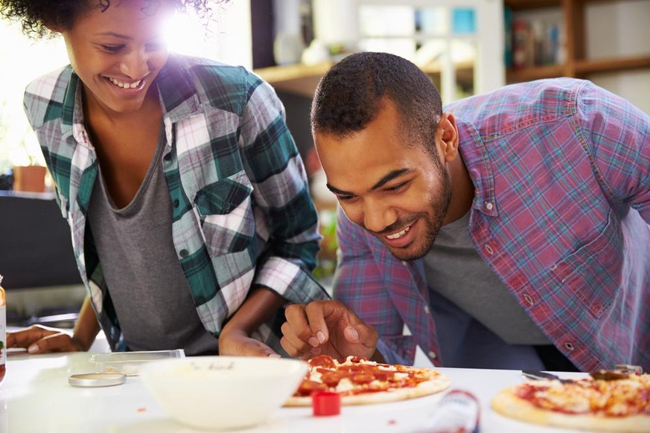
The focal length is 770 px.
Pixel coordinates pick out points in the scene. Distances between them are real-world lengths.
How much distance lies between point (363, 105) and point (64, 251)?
1.53m

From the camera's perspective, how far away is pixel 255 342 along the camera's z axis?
1334mm

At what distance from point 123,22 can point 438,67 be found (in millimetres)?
2535

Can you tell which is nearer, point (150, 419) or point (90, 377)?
point (150, 419)

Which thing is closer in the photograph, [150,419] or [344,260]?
[150,419]

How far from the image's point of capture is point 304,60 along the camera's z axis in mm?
3516

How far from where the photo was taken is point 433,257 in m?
1.62

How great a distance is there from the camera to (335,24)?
11.5 ft

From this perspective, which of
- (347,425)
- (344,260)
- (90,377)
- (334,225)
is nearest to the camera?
(347,425)

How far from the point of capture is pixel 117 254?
4.91ft

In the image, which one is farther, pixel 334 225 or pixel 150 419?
pixel 334 225

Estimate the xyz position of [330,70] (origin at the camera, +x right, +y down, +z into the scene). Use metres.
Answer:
(0.01, -0.27, 1.39)

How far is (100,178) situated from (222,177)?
0.24m

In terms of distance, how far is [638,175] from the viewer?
54.5 inches

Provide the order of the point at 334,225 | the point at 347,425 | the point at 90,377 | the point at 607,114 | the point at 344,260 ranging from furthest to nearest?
1. the point at 334,225
2. the point at 344,260
3. the point at 607,114
4. the point at 90,377
5. the point at 347,425

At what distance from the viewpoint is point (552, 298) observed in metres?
1.47

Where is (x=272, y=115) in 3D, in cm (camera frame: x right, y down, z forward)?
(-11, -20, 153)

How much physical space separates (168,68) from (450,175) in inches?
23.5

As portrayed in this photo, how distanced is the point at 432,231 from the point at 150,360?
559mm

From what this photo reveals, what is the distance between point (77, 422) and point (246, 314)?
62 centimetres

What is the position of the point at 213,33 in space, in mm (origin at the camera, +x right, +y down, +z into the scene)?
(-227, -373, 1556)

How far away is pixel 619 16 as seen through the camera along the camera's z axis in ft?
13.2

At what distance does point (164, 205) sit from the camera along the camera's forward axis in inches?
57.8
